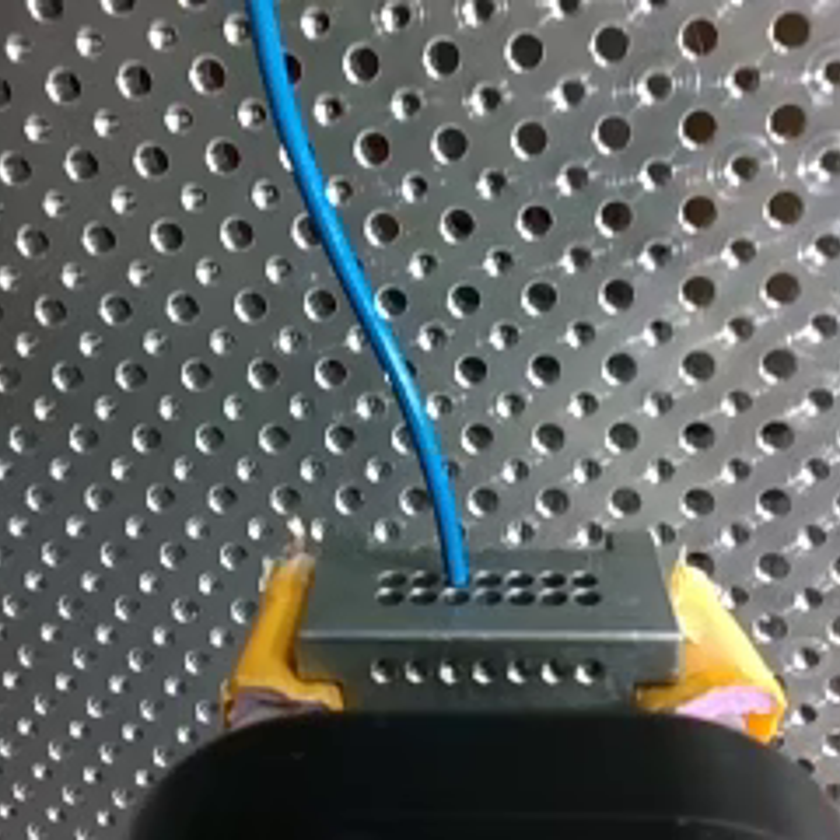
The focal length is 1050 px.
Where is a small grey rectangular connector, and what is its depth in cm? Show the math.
Position in the image: (554, 638)
Opposite edges: (302, 623), (677, 623)
Apparent span = 677 - 302 = 375 px
True span: about 4.3 cm
Distance = focal length * true span / apparent span = 1050 * 4.3 / 375 = 12.0 cm
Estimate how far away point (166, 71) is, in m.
0.27
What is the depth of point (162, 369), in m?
0.30
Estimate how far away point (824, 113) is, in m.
0.24
